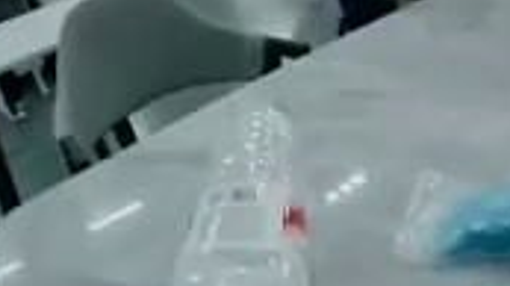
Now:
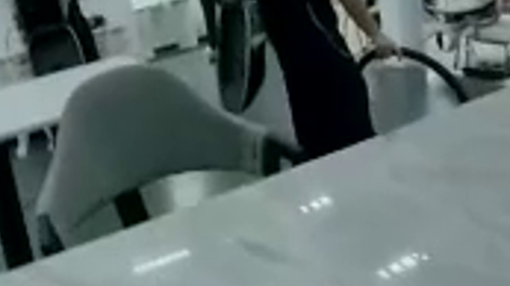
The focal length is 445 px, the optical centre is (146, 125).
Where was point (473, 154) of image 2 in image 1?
[490, 12]
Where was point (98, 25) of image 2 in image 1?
out of view
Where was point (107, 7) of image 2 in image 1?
out of view
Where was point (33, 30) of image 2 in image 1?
out of view
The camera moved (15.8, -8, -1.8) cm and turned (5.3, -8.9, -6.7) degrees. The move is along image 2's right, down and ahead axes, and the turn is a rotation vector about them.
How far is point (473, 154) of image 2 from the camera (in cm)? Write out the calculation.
Match in image 1: (490, 12)
Lens distortion: too large to triangulate
Estimated depth ~ 43.3 cm
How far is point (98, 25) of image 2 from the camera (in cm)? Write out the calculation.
Match in image 1: out of view, so can't triangulate
Estimated depth ~ 307.3 cm
